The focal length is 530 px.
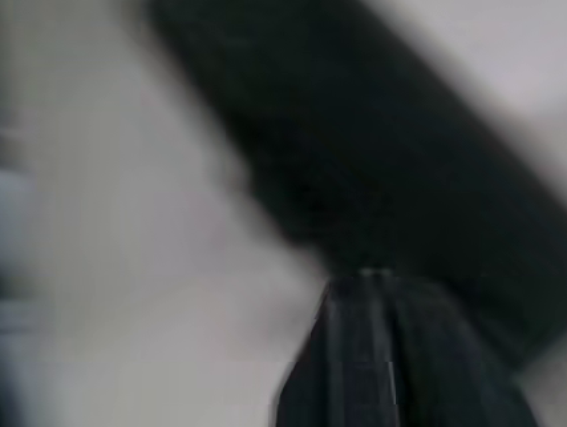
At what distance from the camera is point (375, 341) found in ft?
0.22

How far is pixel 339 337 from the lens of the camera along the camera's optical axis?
2.72 inches

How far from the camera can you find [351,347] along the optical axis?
0.220 ft

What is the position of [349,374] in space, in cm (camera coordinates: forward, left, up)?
(6.3, -0.8, -2.0)

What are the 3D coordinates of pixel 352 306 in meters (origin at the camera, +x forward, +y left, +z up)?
(0.074, -0.010, -0.013)

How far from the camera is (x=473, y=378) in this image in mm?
62

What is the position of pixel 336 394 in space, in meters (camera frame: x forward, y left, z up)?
(0.061, -0.006, -0.021)

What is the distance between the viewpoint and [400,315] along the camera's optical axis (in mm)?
73

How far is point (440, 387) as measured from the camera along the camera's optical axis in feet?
0.20

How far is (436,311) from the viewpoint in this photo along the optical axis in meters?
0.07

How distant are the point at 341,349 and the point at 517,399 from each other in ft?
0.07

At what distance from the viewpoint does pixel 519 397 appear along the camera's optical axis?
0.06m

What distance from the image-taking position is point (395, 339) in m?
0.07
